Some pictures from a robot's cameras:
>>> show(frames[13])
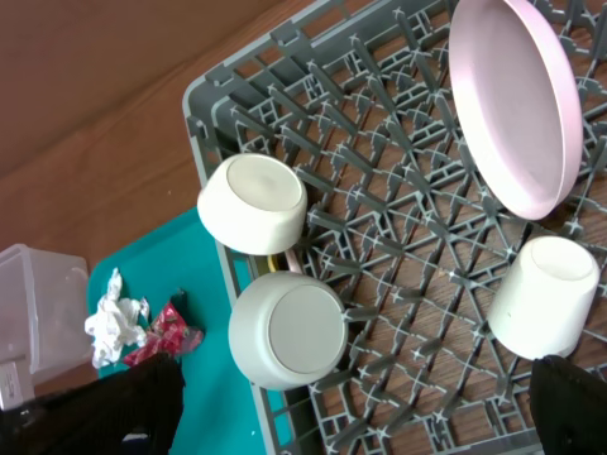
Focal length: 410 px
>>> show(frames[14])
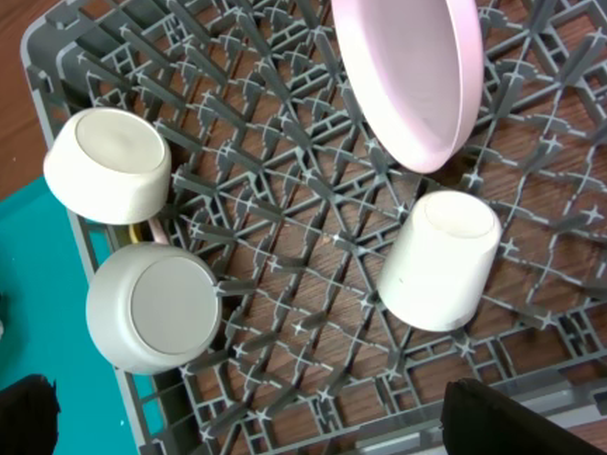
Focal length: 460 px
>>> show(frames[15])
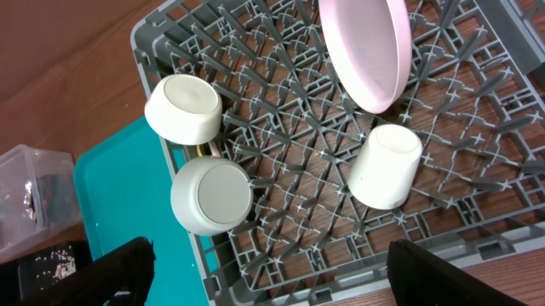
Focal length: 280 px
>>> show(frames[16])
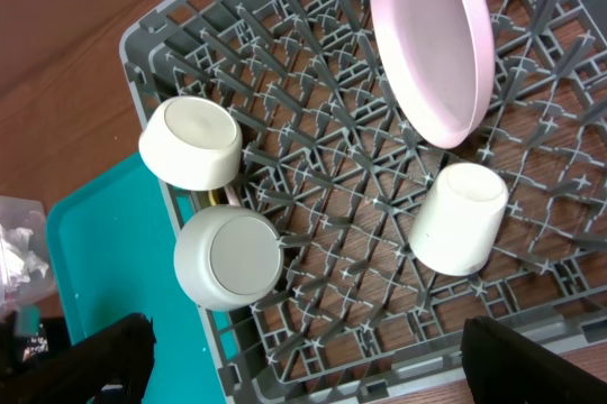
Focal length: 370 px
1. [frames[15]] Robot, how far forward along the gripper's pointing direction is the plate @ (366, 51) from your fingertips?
28.6 cm.
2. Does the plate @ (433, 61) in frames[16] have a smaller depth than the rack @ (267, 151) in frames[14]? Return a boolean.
True
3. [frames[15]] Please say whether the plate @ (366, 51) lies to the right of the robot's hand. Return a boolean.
True
